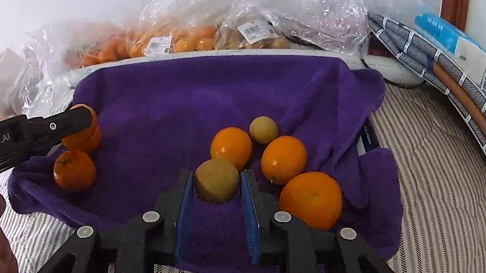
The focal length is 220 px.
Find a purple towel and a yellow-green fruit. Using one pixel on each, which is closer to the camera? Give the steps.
Purple towel: at (177, 106), depth ≈ 24.2 cm
Yellow-green fruit: at (217, 180), depth ≈ 10.9 cm
Depths: 10.9 < 24.2
Answer: yellow-green fruit
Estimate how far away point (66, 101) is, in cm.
32.5
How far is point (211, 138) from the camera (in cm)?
19.7
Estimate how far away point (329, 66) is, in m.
0.21
